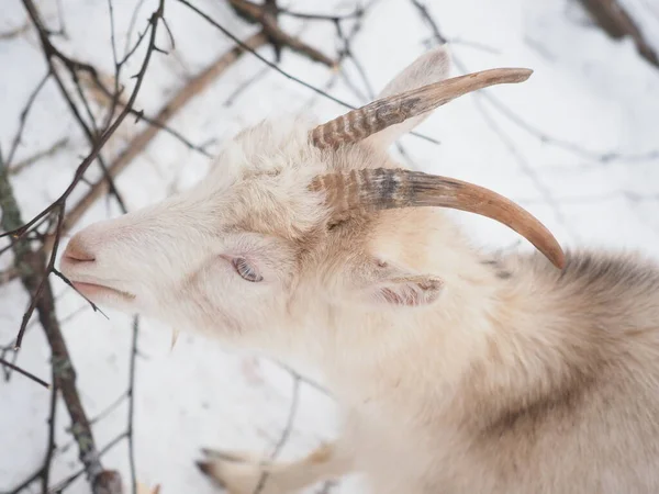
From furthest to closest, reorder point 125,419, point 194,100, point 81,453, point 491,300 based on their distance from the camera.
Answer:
point 194,100 > point 125,419 > point 81,453 > point 491,300

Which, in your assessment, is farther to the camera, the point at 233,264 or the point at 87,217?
the point at 87,217

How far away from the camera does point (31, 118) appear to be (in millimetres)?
3686

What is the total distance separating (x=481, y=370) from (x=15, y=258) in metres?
2.19

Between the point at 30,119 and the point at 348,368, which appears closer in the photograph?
the point at 348,368

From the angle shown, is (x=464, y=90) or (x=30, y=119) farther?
(x=30, y=119)

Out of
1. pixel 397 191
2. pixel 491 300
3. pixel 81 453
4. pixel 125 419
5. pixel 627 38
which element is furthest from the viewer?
pixel 627 38

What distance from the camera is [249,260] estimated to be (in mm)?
2029

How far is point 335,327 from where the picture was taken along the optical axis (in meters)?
2.14

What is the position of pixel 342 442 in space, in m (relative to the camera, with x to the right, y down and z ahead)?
(0.06, 0.93, 3.01)

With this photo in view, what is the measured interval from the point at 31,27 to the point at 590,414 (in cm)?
358

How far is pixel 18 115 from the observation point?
356 centimetres

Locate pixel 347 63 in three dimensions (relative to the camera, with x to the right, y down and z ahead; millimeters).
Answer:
(131, -1328, 4559)

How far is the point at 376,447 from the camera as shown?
8.89 ft

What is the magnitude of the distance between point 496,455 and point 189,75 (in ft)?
10.1

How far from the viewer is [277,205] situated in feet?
6.49

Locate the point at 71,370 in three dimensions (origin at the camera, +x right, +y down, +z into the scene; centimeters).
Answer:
(-117, 56, 288)

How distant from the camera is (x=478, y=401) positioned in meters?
2.27

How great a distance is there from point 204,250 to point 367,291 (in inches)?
22.2

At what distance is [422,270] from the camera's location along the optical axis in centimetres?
201

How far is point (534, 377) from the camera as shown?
7.32ft

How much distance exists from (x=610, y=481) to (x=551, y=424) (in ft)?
0.85

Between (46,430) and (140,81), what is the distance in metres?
1.96
